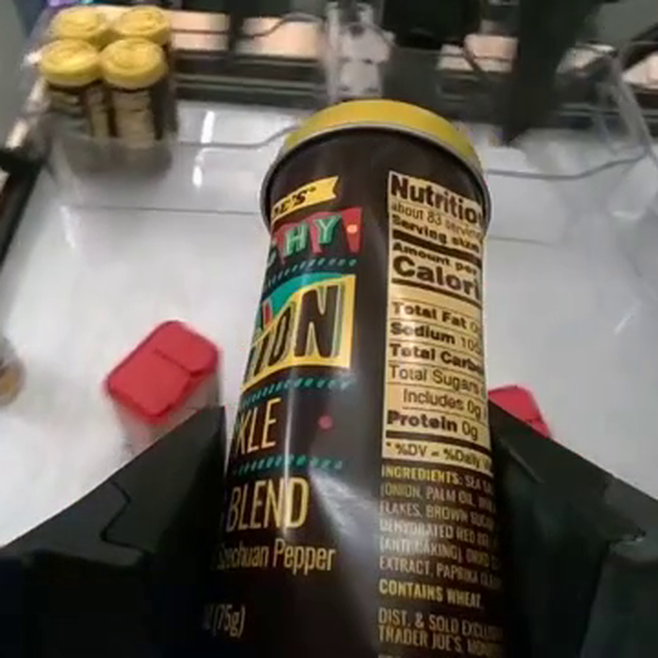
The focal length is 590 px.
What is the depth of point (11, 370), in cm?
41.8
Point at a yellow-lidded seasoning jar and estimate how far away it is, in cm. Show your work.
Location: (70, 57)
Edge pixels: (50, 95), (103, 86)
Span in the image = √((103 - 50)² + (95 - 86)²) = 54 px
True span ≈ 4.3 cm
Distance = focal length · true span / span in the image = 590 · 4.3 / 54 = 47.0 cm
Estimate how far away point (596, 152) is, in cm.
60.3
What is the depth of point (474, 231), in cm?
10.5
